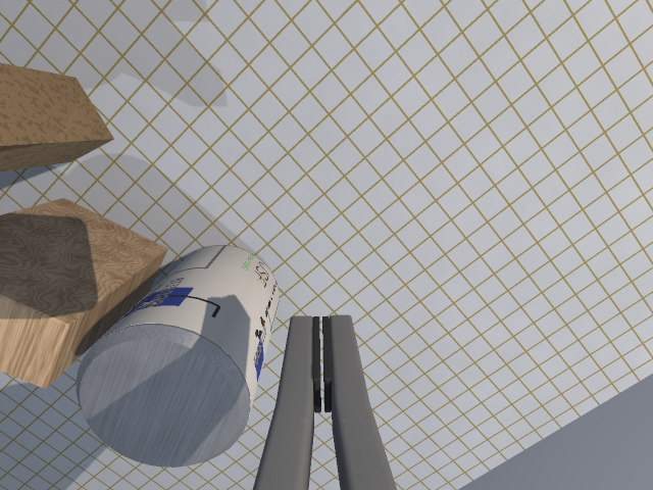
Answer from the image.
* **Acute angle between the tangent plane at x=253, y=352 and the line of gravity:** 0°
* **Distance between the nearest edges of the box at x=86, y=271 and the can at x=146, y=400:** 0.011 m
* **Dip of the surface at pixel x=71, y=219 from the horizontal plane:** 90°
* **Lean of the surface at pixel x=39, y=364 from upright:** 90°
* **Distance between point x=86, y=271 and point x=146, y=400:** 0.078 m
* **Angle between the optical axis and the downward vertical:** 18°
